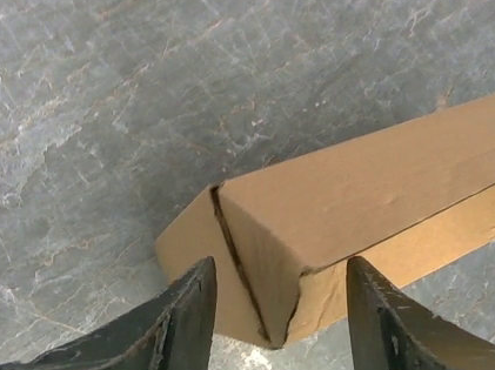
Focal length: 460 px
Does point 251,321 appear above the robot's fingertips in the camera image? No.
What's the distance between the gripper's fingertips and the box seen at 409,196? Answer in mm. It's 59 mm.
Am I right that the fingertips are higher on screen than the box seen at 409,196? No.
